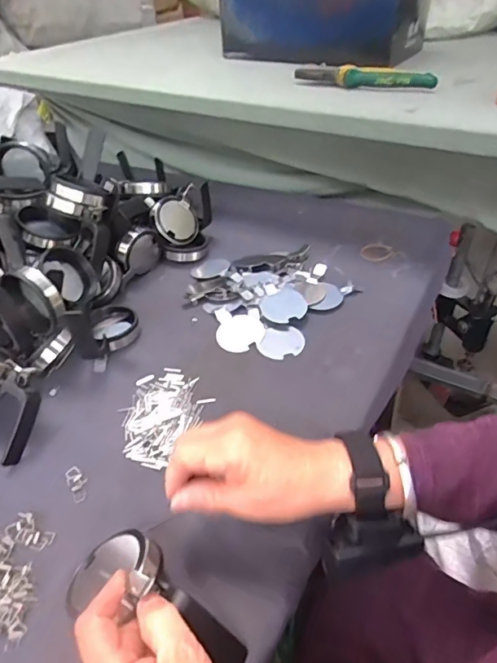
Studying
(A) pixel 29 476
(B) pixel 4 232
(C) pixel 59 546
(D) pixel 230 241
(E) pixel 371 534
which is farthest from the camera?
(D) pixel 230 241

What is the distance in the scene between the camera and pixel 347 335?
1.848ft

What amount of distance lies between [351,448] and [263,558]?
0.12 metres

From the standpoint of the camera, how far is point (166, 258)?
699 mm

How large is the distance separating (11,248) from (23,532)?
0.32 meters

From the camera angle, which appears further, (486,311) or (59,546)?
(486,311)

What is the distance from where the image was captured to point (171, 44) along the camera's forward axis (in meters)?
1.10

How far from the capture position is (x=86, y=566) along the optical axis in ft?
1.16

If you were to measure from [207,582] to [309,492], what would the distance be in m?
0.12

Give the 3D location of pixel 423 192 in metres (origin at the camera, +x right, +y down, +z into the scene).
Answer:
(0.266, -0.211, 0.735)

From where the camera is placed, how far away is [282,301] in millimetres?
603

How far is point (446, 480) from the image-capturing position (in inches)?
12.97

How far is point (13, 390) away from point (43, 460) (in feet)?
0.24

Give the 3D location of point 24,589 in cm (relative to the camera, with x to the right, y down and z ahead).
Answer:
(-16.8, 19.3, 36.5)

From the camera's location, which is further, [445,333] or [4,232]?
[445,333]

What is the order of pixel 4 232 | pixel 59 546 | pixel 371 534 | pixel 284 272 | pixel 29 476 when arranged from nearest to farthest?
pixel 371 534, pixel 59 546, pixel 29 476, pixel 4 232, pixel 284 272

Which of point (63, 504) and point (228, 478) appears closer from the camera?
point (228, 478)

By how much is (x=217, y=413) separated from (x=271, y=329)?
0.13m

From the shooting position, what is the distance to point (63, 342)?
53.0cm

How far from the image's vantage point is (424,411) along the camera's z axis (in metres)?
1.08

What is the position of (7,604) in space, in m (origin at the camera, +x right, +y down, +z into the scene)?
(-0.175, 0.199, 0.354)

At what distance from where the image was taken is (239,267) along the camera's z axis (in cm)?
66.4

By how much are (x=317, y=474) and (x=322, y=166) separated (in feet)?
1.90
